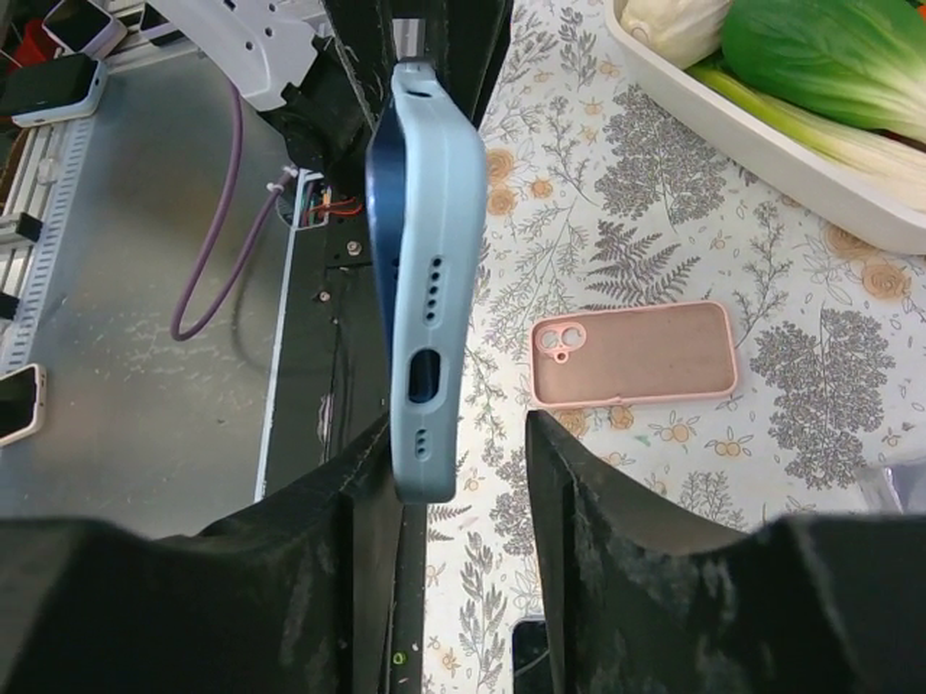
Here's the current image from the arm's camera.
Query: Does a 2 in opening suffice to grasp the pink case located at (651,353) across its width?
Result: No.
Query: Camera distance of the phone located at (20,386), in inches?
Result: Close to 24.2 in.
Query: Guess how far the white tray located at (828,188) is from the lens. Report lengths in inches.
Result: Depth: 14.8 in.
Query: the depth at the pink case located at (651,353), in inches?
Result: Roughly 17.1 in.
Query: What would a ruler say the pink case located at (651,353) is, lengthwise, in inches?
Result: It's about 6.0 in long.
